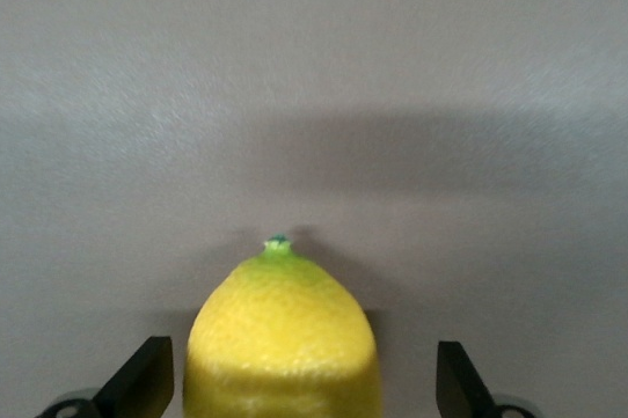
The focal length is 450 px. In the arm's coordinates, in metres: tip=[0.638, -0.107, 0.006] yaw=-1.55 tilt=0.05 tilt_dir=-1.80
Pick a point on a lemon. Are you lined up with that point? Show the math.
Lemon: pixel (282, 354)
Going straight down, the gripper lands at: (305, 362)
Gap right in the image ≈ -0.005 m
Gap up in the image ≈ 0.022 m
Image right, in the arm's axes = (cos(yaw), sin(yaw)) = (cos(-1.55), sin(-1.55)) = (0.021, -1.000)
Image up, in the arm's axes = (-sin(yaw), cos(yaw)) = (1.000, 0.021)
Move = gap right · image right + gap up · image up = -0.005 · (0.021, -1.000) + 0.022 · (1.000, 0.021) = (0.022, 0.005) m
Target = tip + move = (0.638, -0.107) + (0.022, 0.005) = (0.660, -0.102) m
Length of the move = √(0.022² + 0.005²) = 0.023 m
Lined up (within 0.02 m)? 0.023 ≥ 0.02, so no
